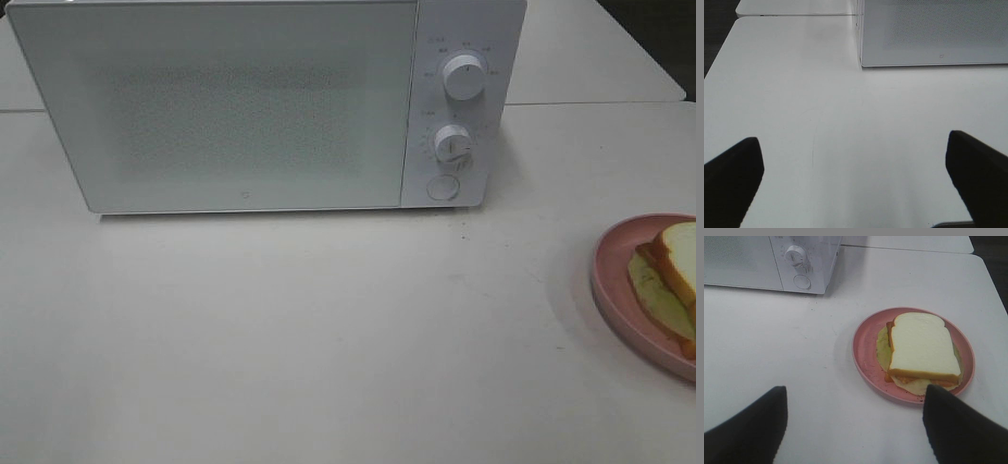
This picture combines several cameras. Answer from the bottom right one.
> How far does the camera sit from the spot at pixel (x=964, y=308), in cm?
Approximately 51 centimeters.
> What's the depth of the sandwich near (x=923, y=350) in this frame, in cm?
Looks like 38 centimeters.
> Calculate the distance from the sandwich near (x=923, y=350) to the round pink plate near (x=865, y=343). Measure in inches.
Around 4 inches, point to point.
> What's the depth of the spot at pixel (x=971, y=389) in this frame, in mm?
That's 399 millimeters.
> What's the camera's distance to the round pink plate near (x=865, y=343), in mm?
Looks like 434 millimeters.
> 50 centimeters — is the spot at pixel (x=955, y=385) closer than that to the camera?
yes
